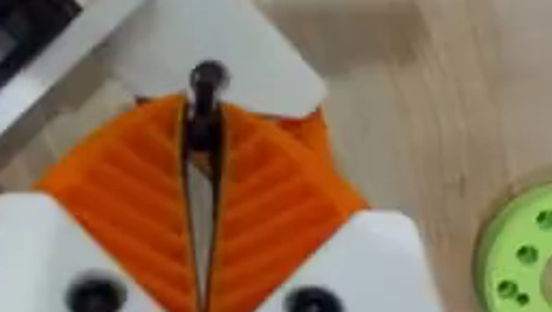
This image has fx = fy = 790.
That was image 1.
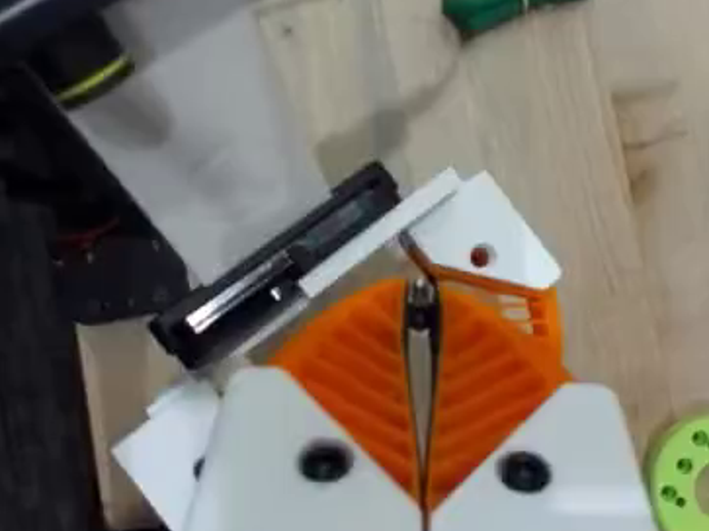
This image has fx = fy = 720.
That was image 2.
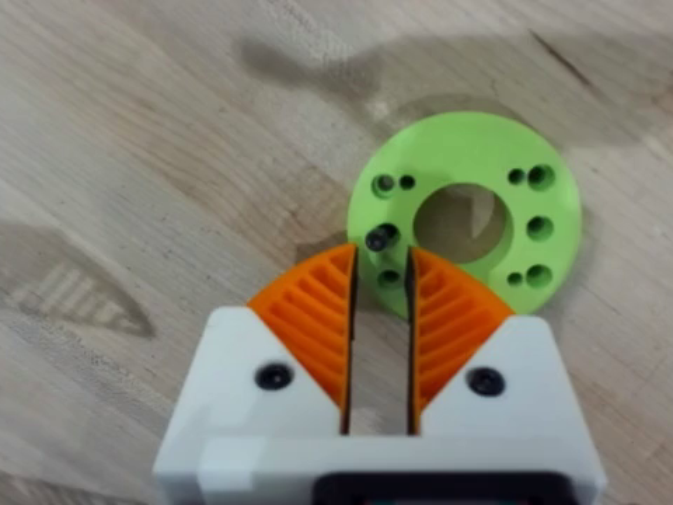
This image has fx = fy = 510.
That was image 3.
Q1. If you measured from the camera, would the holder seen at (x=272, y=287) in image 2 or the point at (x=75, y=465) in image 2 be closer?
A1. holder seen at (x=272, y=287) in image 2

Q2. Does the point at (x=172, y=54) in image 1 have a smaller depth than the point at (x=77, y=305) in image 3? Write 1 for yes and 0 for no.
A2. 1

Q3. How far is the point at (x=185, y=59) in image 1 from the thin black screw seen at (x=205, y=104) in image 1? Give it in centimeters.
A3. 1.3

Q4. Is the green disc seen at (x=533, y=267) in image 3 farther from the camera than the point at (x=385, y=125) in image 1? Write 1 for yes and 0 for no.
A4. 0

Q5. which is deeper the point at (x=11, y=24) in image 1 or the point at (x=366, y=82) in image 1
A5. point at (x=366, y=82) in image 1

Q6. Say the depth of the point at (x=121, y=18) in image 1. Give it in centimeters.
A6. 18.4

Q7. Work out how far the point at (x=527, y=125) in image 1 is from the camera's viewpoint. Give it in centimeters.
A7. 40.5

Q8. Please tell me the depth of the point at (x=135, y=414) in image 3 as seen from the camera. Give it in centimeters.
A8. 26.1

